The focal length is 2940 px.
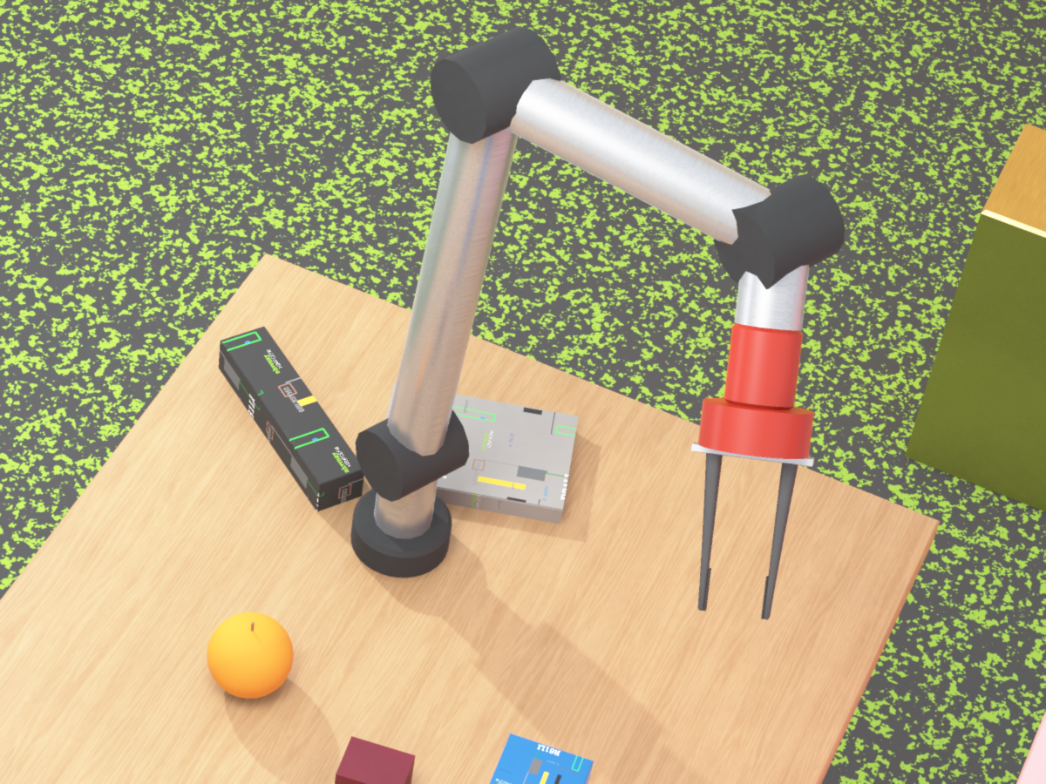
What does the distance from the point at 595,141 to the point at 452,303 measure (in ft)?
0.763

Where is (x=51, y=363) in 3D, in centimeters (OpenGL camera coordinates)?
(-58.6, 3.5, -366.0)

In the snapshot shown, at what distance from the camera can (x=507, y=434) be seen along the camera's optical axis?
2696 mm

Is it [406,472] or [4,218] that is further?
[4,218]

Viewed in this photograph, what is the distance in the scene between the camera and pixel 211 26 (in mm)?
4145

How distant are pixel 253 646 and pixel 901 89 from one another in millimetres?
2060

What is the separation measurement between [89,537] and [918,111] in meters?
1.951

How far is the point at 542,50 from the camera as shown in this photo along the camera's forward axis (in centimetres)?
218.3

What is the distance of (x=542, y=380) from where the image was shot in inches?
109.28

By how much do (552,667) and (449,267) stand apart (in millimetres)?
411

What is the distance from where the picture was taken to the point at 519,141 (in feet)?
13.300

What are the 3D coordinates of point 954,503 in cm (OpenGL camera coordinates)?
(54.0, -13.9, -367.9)

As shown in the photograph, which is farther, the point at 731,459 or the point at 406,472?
the point at 731,459

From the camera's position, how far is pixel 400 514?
8.363ft

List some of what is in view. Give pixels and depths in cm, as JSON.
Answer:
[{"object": "box", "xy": [291, 418], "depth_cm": 265.1}]

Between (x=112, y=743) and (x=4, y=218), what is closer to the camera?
(x=112, y=743)

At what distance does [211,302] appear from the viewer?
376.7 centimetres

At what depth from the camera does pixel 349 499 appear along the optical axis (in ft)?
8.661
